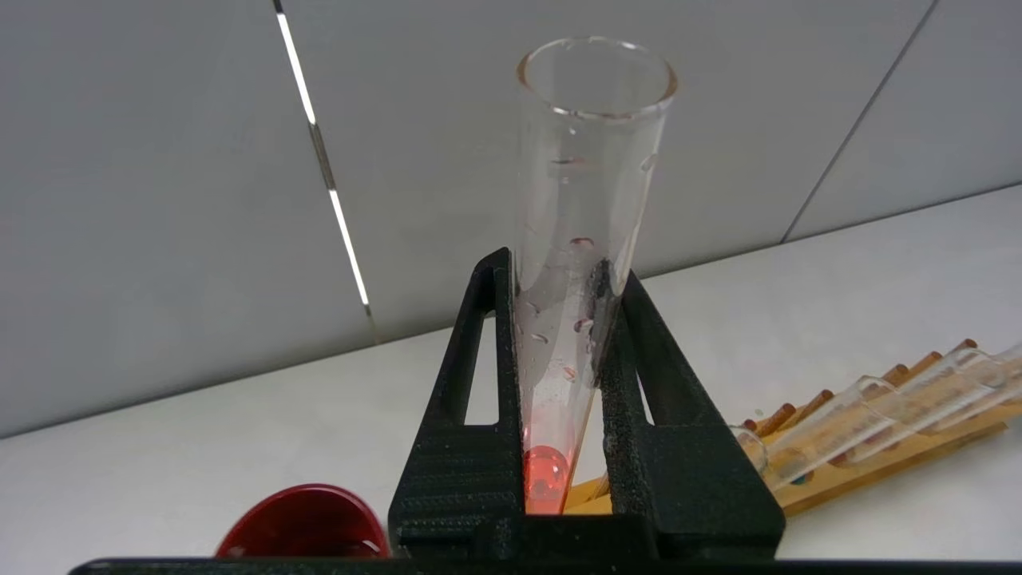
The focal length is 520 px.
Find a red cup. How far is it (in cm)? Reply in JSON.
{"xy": [310, 521], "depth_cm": 28.1}
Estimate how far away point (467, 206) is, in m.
0.352
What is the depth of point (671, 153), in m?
0.374
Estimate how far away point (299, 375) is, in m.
0.399
